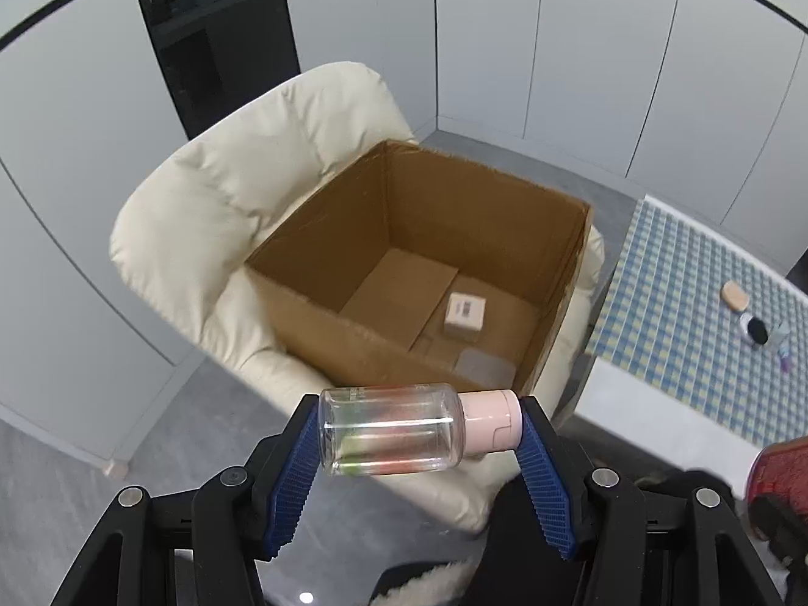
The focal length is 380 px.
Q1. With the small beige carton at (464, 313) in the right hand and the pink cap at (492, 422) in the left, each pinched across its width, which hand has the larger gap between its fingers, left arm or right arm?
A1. right arm

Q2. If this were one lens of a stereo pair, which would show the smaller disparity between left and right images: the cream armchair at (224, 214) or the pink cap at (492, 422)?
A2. the cream armchair

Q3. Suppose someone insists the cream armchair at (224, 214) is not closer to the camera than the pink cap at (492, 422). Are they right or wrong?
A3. right

